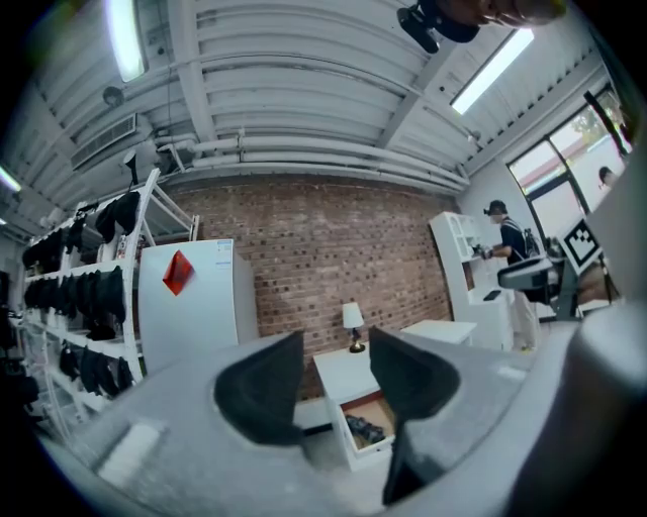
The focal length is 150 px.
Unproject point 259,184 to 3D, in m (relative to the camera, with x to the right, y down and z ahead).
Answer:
(-0.708, -0.700, 1.350)

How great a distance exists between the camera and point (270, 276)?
1.162 m

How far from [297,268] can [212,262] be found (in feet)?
2.397

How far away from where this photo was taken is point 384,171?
1.669m

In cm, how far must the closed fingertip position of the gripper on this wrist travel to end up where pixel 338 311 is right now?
119.8

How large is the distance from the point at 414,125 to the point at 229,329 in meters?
2.450

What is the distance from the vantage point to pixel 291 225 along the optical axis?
1325 millimetres

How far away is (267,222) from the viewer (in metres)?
1.272

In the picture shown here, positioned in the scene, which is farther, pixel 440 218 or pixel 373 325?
pixel 440 218

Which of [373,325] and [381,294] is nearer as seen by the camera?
[373,325]

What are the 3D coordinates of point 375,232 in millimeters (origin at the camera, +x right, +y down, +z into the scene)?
(465, -233, 1553)

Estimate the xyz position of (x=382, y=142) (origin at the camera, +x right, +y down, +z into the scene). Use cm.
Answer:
(59.0, -128.8, 147.2)

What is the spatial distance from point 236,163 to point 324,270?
4.123 feet

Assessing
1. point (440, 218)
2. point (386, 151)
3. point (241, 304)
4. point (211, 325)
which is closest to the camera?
point (211, 325)

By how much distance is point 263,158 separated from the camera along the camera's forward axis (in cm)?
115.7

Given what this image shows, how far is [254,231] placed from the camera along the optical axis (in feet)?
4.000

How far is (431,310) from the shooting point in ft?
4.898

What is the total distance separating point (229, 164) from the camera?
110.9cm

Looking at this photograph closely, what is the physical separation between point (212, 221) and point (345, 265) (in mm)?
1252

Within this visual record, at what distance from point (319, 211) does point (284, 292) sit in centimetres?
81.4

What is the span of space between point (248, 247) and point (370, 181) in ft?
5.156

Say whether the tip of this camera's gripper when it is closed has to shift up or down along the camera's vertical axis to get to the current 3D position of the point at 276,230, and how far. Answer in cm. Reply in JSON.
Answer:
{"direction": "up", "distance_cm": 26.4}

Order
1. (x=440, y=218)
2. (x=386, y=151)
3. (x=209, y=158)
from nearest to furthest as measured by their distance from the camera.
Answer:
1. (x=209, y=158)
2. (x=386, y=151)
3. (x=440, y=218)

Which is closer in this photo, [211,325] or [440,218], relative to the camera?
[211,325]

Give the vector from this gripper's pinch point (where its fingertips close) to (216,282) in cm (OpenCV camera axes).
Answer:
(-47.3, 5.8, 42.3)

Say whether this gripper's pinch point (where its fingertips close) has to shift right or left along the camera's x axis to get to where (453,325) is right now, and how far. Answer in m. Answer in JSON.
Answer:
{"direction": "right", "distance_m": 1.020}

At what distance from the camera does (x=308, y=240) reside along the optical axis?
1.331 meters
